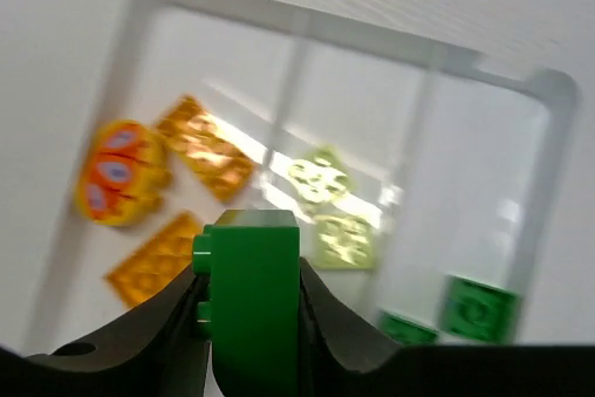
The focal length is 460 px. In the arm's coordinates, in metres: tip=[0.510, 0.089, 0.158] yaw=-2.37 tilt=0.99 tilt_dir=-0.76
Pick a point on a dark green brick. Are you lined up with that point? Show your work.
Dark green brick: at (253, 324)
Going straight down, the gripper lands at: (252, 266)
Gap right in the picture ≈ 0.005 m
Gap up in the picture ≈ -0.013 m
Picture right, in the arm's axes = (cos(yaw), sin(yaw)) = (cos(-2.37), sin(-2.37)) = (-0.717, -0.697)
Picture up, in the arm's axes = (-sin(yaw), cos(yaw)) = (0.697, -0.717)
Move = gap right * picture right + gap up * picture up = 0.005 * (-0.717, -0.697) + (-0.013) * (0.697, -0.717) = (-0.013, 0.006) m
Goal = tip + move = (0.510, 0.089) + (-0.013, 0.006) = (0.497, 0.095) m
Length of the move = sqrt((-0.013)^2 + 0.006^2) = 0.014 m
Lined up (within 0.02 m)? 0.014 < 0.02, so yes
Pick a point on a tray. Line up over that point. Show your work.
Tray: at (284, 16)
Going straight down, the gripper lands at: (252, 266)
Gap right in the picture ≈ 0.006 m
Gap up in the picture ≈ 0.146 m
Picture right, in the arm's axes = (cos(yaw), sin(yaw)) = (cos(-2.37), sin(-2.37)) = (-0.717, -0.697)
Picture up, in the arm's axes = (-sin(yaw), cos(yaw)) = (0.697, -0.717)
Move = gap right * picture right + gap up * picture up = 0.006 * (-0.717, -0.697) + 0.146 * (0.697, -0.717) = (0.097, -0.109) m
Goal = tip + move = (0.510, 0.089) + (0.097, -0.109) = (0.607, -0.020) m
Length of the move = sqrt(0.097^2 + (-0.109)^2) = 0.146 m
Lined up before moving (within 0.02 m)? 0.146 >= 0.02, so no
